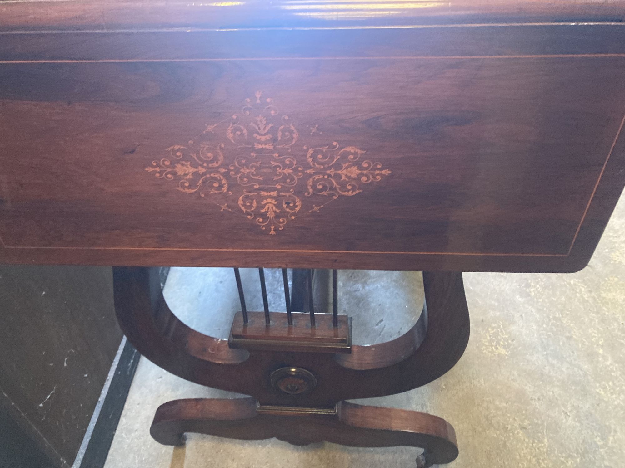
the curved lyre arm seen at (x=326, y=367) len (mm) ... 535
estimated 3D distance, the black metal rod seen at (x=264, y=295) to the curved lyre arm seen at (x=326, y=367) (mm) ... 173
